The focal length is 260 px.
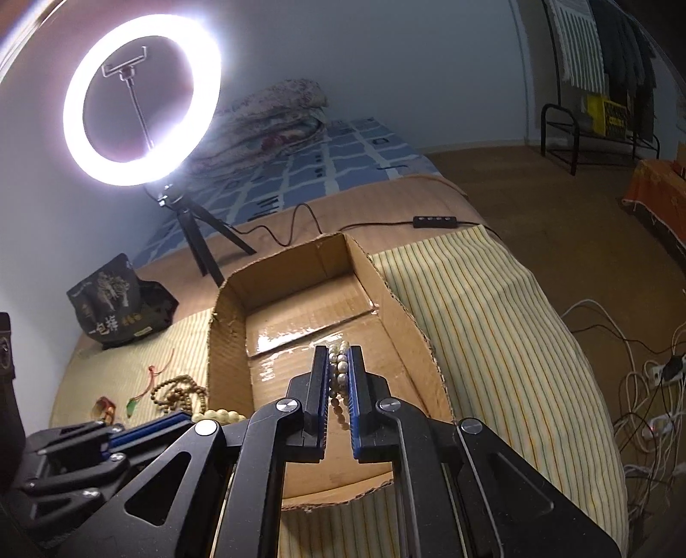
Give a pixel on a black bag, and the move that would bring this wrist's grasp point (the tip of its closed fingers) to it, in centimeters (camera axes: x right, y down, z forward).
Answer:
(116, 309), offset (-38.7, 0.5, 21.1)

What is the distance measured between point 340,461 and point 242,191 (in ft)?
2.73

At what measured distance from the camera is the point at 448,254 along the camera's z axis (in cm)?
31.7

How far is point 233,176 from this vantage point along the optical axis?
101.7 centimetres

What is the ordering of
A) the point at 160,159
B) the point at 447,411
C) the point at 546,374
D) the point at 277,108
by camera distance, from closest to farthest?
the point at 447,411 < the point at 546,374 < the point at 160,159 < the point at 277,108

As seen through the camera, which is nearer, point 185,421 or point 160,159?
point 185,421

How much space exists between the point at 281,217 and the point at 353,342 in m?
0.36

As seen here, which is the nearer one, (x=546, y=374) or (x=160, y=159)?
(x=546, y=374)

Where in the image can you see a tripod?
[142,99]

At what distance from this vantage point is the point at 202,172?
988 mm

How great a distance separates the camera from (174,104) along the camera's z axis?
0.768 ft

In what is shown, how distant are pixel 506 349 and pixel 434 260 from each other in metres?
0.14

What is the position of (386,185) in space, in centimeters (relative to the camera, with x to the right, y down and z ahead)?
(10.1, -20.9, 51.9)

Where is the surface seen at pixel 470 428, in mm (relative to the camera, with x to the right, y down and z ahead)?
(40, 43, 64)

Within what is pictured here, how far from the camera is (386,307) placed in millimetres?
245

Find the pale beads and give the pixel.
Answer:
[219,415]

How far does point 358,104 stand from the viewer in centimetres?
125.5

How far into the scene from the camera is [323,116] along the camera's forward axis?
92.4cm

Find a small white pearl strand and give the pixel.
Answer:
(340, 369)

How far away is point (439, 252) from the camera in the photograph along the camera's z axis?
12.79 inches

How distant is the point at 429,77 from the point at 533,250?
117.6 centimetres
